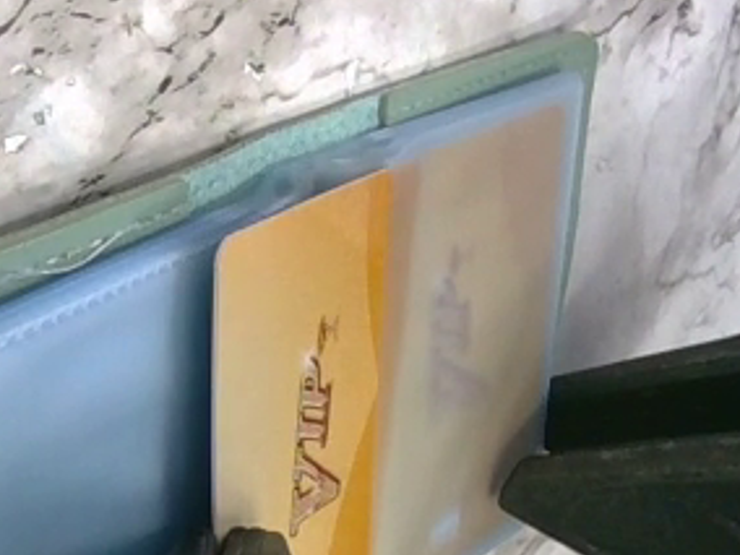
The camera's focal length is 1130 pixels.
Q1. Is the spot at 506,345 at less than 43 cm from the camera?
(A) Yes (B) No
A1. (A) Yes

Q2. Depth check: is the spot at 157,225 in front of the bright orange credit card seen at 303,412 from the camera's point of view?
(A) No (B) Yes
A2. (B) Yes

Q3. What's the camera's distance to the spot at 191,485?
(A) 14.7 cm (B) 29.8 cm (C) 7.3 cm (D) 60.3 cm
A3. (A) 14.7 cm

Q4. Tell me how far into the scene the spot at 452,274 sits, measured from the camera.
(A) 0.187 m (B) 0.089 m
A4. (A) 0.187 m

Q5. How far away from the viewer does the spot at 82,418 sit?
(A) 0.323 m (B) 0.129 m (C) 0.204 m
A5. (B) 0.129 m

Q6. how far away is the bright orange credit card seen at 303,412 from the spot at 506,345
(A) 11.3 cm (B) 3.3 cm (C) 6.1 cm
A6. (C) 6.1 cm

